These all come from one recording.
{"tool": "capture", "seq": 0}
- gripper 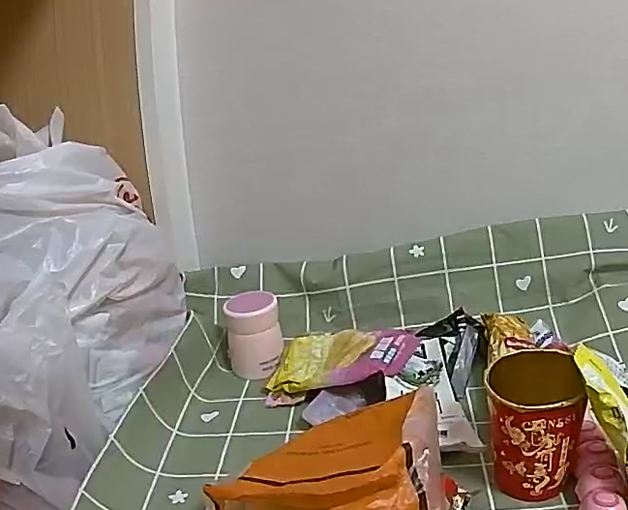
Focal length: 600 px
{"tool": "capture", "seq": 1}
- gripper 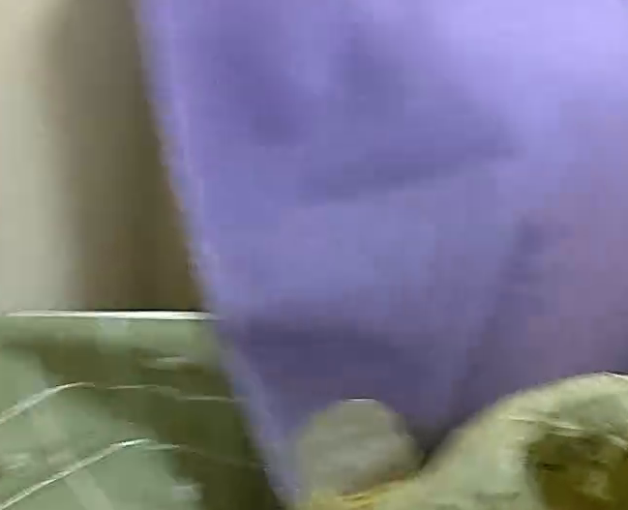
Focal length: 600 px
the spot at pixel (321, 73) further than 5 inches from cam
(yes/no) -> Yes
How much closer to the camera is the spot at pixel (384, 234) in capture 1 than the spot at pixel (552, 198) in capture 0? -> 12.2 inches
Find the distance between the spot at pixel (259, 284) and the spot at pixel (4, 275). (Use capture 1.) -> 4.8 inches
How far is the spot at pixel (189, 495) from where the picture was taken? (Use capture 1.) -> 10.0 inches
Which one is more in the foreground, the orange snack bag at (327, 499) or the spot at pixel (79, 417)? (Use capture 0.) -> The orange snack bag at (327, 499)
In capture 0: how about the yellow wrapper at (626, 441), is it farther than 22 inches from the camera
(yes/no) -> No
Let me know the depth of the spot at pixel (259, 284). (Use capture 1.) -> 9.2 inches
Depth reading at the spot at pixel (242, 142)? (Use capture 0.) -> 22.7 inches
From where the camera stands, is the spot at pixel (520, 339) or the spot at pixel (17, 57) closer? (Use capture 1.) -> The spot at pixel (17, 57)
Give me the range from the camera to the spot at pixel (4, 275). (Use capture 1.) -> 9.7 inches
